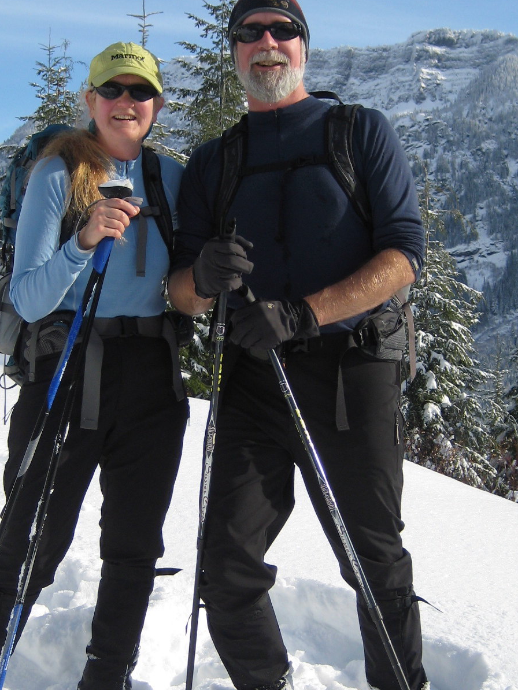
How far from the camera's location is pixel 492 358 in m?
41.4

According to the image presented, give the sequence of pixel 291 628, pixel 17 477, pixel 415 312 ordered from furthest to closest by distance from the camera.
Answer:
pixel 415 312, pixel 291 628, pixel 17 477

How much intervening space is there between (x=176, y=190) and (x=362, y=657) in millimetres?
2426

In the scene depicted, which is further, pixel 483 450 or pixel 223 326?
pixel 483 450

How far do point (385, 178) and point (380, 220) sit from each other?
0.17m

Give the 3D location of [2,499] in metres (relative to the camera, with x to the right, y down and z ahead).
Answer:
(-1.69, 1.02, 4.55)

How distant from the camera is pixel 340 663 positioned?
352cm

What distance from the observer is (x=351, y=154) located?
9.47 ft

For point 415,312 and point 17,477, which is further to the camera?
point 415,312

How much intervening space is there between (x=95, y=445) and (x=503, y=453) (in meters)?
22.1

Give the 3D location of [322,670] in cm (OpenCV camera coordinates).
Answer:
(29, 151, 333)

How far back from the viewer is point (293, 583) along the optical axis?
3882mm

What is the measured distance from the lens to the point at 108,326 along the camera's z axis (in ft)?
9.20

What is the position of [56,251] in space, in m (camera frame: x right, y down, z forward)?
(-0.77, -0.36, 2.64)

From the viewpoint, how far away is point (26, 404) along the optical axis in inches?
111

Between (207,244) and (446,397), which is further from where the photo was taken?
(446,397)

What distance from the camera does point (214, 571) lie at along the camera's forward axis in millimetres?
2792

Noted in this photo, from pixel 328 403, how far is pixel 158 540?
0.90m

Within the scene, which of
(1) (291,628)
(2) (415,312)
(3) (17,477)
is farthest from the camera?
(2) (415,312)

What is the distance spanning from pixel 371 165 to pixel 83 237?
118cm

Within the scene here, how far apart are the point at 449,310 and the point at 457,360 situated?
1312mm

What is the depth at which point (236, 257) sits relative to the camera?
260 cm

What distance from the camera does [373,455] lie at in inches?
109
